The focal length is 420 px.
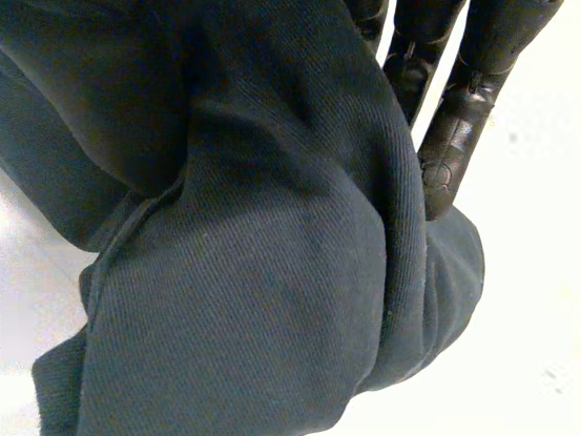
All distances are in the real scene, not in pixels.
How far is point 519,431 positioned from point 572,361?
0.328ft

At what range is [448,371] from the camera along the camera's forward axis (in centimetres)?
51.3

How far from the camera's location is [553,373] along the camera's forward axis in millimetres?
460

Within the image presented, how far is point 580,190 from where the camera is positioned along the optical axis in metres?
0.466

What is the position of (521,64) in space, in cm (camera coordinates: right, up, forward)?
(29.8, 19.8, 51.8)

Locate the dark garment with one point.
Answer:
(241, 304)

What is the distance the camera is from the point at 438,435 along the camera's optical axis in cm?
41.0

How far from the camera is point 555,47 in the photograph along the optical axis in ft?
1.634

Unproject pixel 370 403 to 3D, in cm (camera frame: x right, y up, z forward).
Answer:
(6.0, -14.0, 31.4)

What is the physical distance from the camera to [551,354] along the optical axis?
463 millimetres

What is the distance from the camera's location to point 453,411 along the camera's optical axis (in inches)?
18.82

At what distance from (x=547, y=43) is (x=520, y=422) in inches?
18.10

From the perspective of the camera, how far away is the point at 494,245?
0.509 metres

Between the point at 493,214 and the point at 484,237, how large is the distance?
0.102ft
